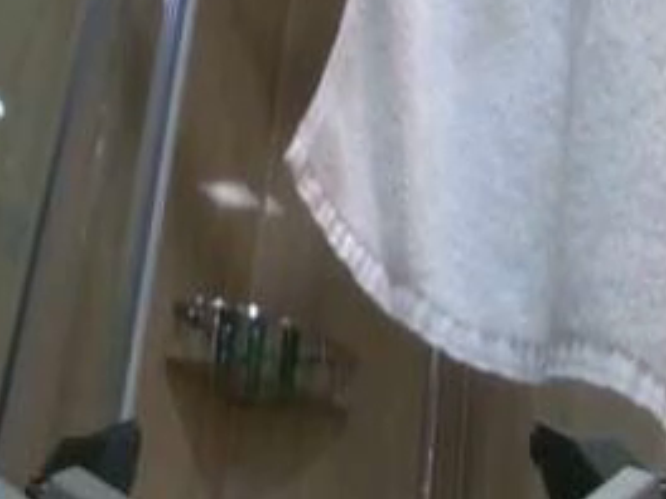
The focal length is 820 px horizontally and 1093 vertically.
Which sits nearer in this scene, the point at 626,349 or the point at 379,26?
the point at 626,349

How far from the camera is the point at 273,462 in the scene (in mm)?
1474

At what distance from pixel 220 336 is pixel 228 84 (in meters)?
0.346

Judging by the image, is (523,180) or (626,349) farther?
(523,180)

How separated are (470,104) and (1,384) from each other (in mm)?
337

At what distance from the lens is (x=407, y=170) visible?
1.652ft

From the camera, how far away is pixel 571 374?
0.405 metres

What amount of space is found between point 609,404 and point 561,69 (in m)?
0.161

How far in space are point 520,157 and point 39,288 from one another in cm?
32.9

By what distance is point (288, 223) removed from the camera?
1.601m

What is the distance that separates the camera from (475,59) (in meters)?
0.520

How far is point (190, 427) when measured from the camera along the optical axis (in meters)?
1.386

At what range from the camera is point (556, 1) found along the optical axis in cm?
50.9

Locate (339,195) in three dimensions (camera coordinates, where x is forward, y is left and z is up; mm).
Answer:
(478, -3, 25)

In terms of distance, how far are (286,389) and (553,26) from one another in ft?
3.351

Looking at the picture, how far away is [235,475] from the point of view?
150.9cm

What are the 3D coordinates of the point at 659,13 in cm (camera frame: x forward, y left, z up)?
(44.2, -17.5, 9.6)

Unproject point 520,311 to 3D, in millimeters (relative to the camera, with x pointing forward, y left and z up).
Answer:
(484, -108, -26)

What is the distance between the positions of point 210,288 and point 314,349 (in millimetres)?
204

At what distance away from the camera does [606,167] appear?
416 mm
